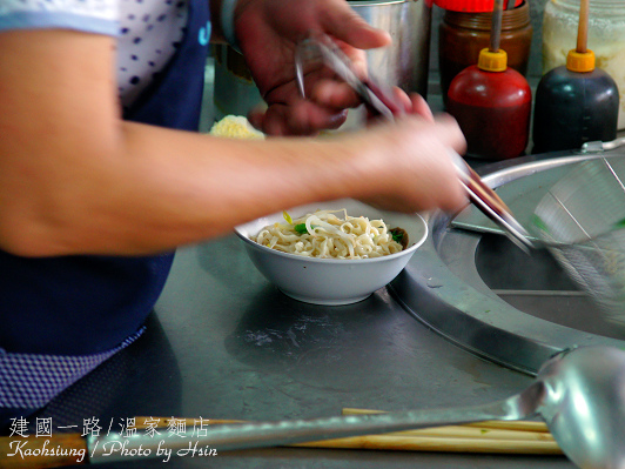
Give the depth of the bowl of noodles near column 331, row 248 relative to the camera. Measure in centimetres. -> 104.4 centimetres
Give the depth of the plastic container near column 491, row 107 relative to the camera. Measure in centimetres. -> 127.8 centimetres
How wide is the plastic container near column 491, row 107, so I know how far to open the claw (centimetres)? -> 9.2 centimetres
